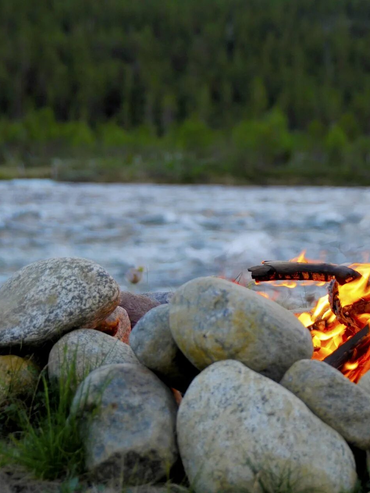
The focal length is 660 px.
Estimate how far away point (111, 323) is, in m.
4.016
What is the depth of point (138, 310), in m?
4.637
